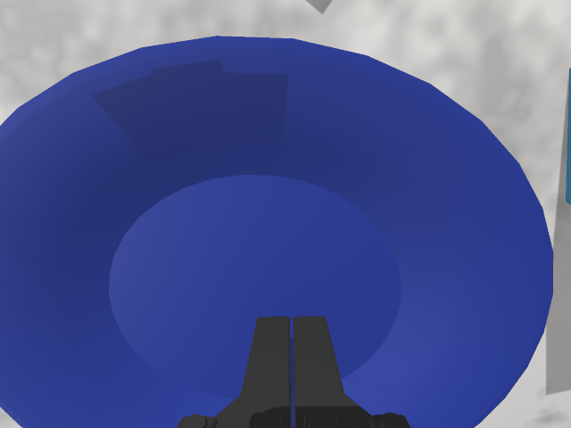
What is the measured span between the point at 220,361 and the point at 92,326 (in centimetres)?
4.5

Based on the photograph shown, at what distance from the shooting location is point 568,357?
0.157 meters

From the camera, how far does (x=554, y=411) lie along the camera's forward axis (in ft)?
0.571

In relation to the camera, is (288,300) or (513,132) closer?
(513,132)

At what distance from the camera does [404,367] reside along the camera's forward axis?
14.5 centimetres

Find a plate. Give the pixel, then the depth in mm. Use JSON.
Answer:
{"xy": [252, 224], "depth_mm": 119}

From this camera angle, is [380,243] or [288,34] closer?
[288,34]

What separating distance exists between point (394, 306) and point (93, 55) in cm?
11.5

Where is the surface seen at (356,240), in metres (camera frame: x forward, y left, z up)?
(0.123, -0.022, -0.008)

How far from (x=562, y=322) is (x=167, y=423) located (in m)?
0.151

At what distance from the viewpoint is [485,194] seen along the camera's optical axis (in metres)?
0.100

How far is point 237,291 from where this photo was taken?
0.132 metres

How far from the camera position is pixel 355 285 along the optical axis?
0.433 ft

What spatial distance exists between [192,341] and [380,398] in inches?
2.86

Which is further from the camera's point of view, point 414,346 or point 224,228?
point 414,346

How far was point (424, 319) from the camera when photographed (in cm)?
13.5

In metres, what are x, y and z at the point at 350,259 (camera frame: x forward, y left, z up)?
(0.127, -0.020, -0.014)

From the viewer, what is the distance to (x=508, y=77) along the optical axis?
0.344 feet
